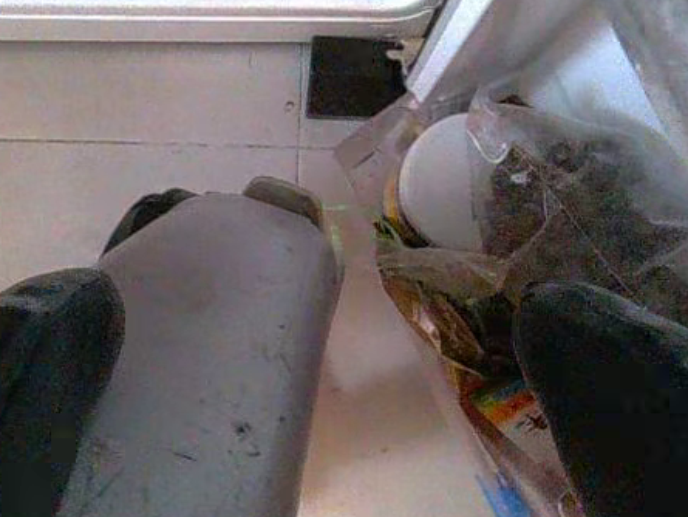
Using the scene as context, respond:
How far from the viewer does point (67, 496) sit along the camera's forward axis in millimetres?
85

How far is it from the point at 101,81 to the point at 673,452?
0.563 metres

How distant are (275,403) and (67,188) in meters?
0.500

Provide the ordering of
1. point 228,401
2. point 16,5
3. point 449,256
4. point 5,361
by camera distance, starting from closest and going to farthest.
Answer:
point 5,361
point 228,401
point 449,256
point 16,5

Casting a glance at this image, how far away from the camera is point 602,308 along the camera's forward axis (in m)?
0.088

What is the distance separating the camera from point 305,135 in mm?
547

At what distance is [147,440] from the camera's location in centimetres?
9.8

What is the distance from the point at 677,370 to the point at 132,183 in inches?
21.04

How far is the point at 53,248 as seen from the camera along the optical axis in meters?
0.551

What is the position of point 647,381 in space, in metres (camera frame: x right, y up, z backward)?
(0.034, -0.014, -0.074)

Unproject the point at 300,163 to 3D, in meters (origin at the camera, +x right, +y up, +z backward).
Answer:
(-0.039, 0.084, -0.549)

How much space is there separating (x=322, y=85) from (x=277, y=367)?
0.423m

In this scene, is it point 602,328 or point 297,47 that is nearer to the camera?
point 602,328

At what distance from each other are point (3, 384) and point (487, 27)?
11.04 inches

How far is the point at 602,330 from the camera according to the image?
0.273ft

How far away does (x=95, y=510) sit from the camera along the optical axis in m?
0.086

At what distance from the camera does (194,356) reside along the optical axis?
117 millimetres

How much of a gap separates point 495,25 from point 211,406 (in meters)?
0.246

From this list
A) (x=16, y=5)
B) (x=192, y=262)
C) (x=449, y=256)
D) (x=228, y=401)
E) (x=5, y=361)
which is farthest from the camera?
(x=16, y=5)

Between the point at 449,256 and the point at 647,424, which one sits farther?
the point at 449,256

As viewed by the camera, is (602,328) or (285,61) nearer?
(602,328)

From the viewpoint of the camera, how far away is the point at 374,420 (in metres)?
0.574

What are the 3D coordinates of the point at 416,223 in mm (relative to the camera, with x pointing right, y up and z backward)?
(38, 19, -341)
